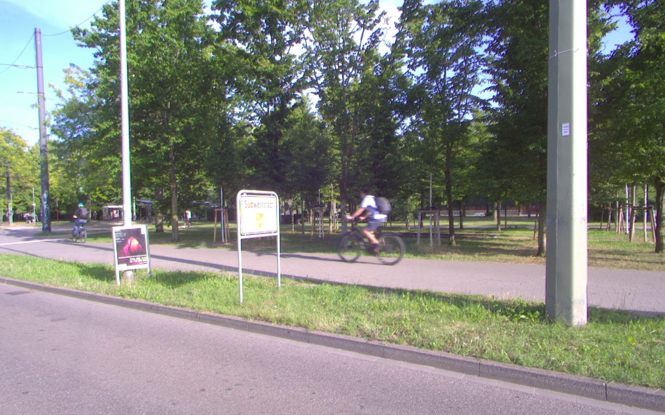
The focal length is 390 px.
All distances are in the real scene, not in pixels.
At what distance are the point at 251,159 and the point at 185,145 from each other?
632cm

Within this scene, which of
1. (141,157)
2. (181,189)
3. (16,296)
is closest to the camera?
(16,296)

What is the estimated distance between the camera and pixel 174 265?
1014cm

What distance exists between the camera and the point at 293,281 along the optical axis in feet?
24.6

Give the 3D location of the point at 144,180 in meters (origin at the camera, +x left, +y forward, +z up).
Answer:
(8.85, 18.01, 1.24)

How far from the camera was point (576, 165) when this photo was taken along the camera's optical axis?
4650 millimetres

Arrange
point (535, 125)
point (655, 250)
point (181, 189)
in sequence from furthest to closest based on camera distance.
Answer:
point (181, 189) > point (655, 250) > point (535, 125)

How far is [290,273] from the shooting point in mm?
8531

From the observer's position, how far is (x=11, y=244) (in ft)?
59.4

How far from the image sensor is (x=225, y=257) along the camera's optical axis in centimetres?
1146

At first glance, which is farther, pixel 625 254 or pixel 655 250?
pixel 655 250

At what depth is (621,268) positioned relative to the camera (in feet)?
27.5

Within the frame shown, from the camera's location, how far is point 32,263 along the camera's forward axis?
11200mm

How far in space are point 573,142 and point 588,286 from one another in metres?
1.64

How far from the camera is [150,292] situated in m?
7.05

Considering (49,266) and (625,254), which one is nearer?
(49,266)

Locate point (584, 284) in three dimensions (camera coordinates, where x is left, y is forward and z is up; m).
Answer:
(-2.96, 4.60, -0.88)

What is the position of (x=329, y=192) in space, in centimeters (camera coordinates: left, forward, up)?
(19, 2386, 84)

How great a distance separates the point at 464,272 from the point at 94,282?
312 inches

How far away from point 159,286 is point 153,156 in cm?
1139

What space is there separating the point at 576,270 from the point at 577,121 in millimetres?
1675

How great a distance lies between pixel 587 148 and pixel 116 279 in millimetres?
8914

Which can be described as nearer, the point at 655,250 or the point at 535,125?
the point at 535,125
